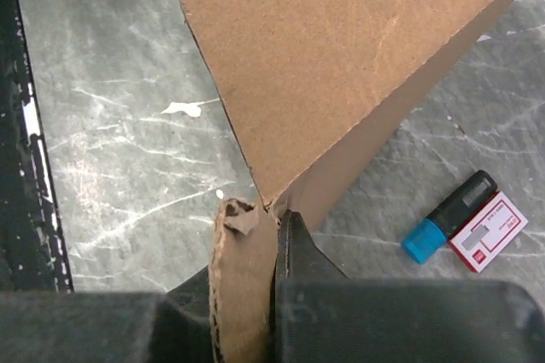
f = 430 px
Query: Does the small red-and-white card at (493,227) surpass 5 cm in width?
Result: No.
Query: Where along the depth axis is the blue cap at (425,238), counting from the camera?
Result: 37.7 cm.
Query: What's the biggest dimension of the small red-and-white card at (493,227)?
Result: 7.0 cm.
Query: Along the viewing direction, how far away is the small red-and-white card at (493,227)?
Result: 38.4 cm.
